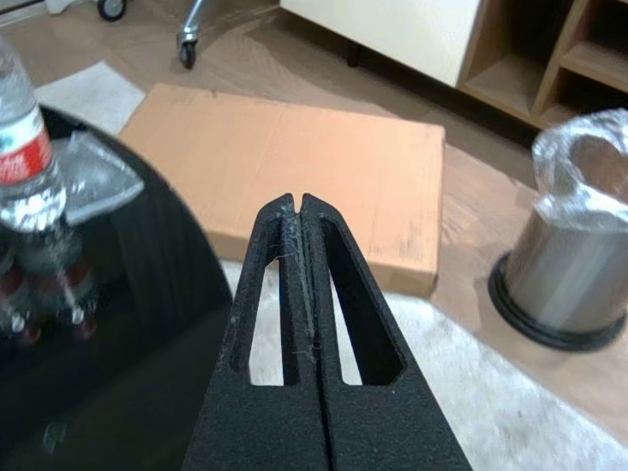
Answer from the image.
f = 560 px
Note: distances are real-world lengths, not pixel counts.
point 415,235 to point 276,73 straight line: 78 cm
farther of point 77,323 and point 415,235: Point 415,235
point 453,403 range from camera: 91 cm
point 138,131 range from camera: 124 cm
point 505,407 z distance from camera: 92 cm
